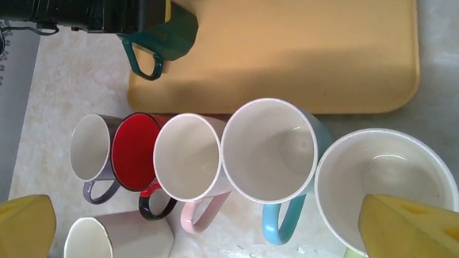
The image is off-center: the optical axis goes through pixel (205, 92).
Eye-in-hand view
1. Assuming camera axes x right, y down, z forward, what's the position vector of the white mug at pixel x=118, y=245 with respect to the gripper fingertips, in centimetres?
(-9.1, 12.3, 22.7)
